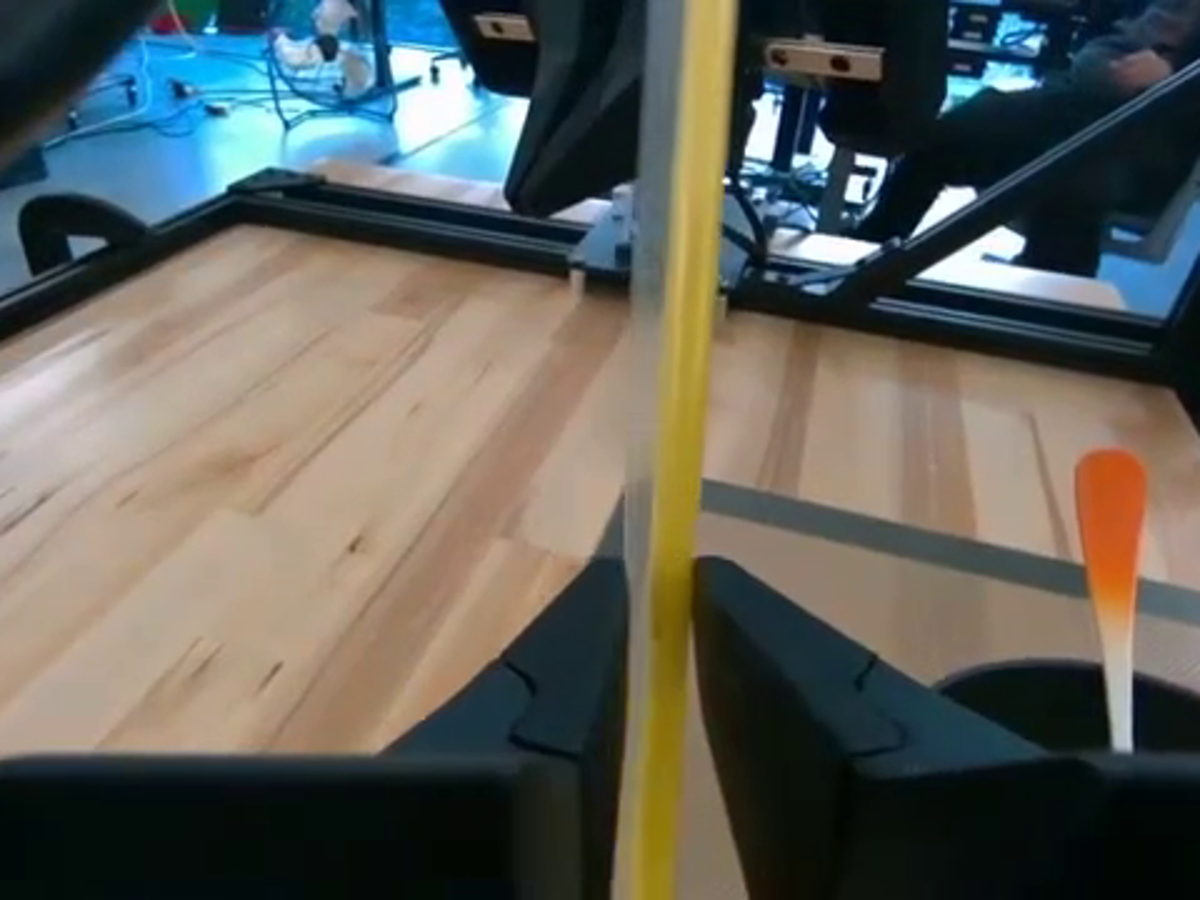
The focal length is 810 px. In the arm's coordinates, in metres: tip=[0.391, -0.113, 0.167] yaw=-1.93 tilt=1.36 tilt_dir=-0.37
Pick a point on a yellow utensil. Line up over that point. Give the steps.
Yellow utensil: at (676, 298)
Spot straight below the gripper: (665, 600)
Offset right in the picture ~ -0.001 m
Offset up in the picture ~ 0.012 m
Picture right, in the arm's axes = (cos(yaw), sin(yaw)) = (cos(-1.93), sin(-1.93)) = (-0.352, -0.936)
Picture up, in the arm's axes = (-sin(yaw), cos(yaw)) = (0.936, -0.352)
Move = offset right * picture right + offset up * picture up = -0.001 * (-0.352, -0.936) + 0.012 * (0.936, -0.352) = (0.012, -0.003) m
Target = tip + move = (0.391, -0.113) + (0.012, -0.003) = (0.403, -0.116) m
Length of the move = sqrt(0.012**2 + (-0.003)**2) = 0.012 m
Lined up before the move (within 0.02 m)? 0.012 < 0.02, so yes
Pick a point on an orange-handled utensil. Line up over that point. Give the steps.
Orange-handled utensil: at (1108, 541)
Spot straight below the gripper: (665, 600)
Offset right in the picture ~ 0.152 m
Offset up in the picture ~ 0.114 m
Picture right, in the arm's axes = (cos(yaw), sin(yaw)) = (cos(-1.93), sin(-1.93)) = (-0.352, -0.936)
Picture up, in the arm's axes = (-sin(yaw), cos(yaw)) = (0.936, -0.352)
Move = offset right * picture right + offset up * picture up = 0.152 * (-0.352, -0.936) + 0.114 * (0.936, -0.352) = (0.053, -0.182) m
Target = tip + move = (0.391, -0.113) + (0.053, -0.182) = (0.444, -0.295) m
Length of the move = sqrt(0.053**2 + (-0.182)**2) = 0.190 m
Lined up before the move (within 0.02 m)? 0.190 >= 0.02, so no
